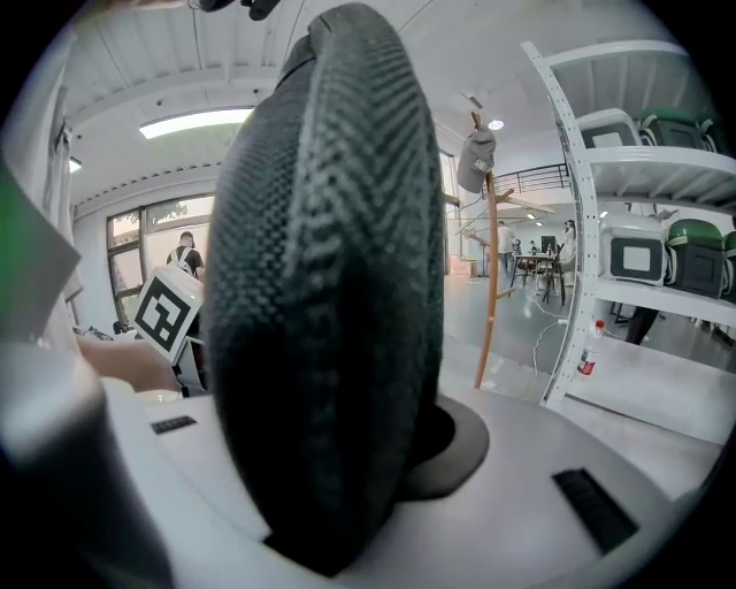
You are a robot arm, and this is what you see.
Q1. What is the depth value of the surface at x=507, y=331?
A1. 151 cm

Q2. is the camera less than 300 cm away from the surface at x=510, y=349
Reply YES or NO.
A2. YES

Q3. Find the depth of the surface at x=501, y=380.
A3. 112 cm

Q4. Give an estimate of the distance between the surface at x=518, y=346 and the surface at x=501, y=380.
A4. 34 cm

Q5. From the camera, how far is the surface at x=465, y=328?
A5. 175 cm

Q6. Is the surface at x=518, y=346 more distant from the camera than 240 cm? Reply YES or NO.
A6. NO

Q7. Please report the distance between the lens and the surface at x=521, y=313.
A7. 187 cm

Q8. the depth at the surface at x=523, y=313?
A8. 185 cm

